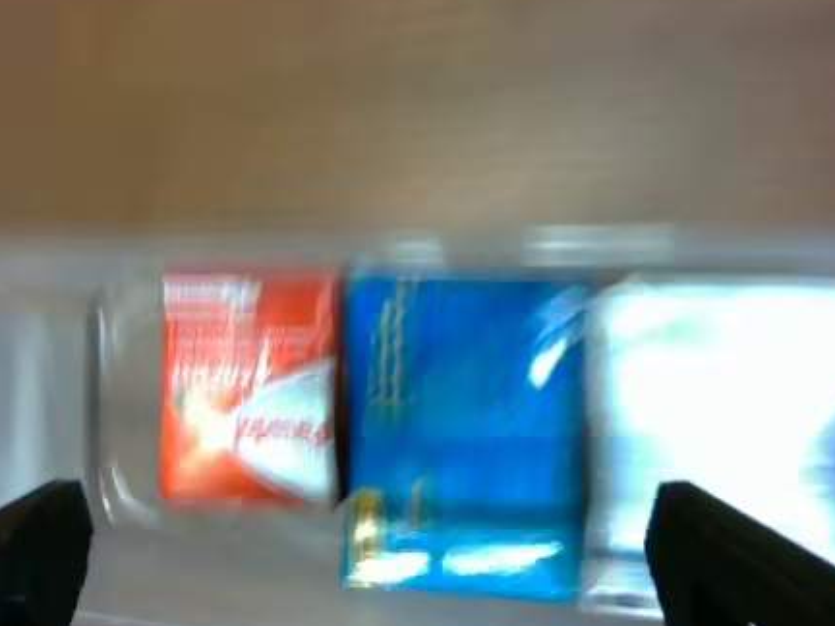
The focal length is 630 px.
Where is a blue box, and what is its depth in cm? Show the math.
Location: (466, 346)
Edges: (459, 591), (468, 278)
Apparent size = √((468 - 459)² + (591 - 278)²) = 313 px
Actual size ≈ 11.2 cm
Distance from the camera = focal length × actual size / apparent size = 630 × 11.2 / 313 = 22.5 cm
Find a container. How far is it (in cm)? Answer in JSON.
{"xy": [20, 327], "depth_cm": 30.6}
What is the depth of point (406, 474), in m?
0.228
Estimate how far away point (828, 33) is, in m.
0.236
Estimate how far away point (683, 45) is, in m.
0.247
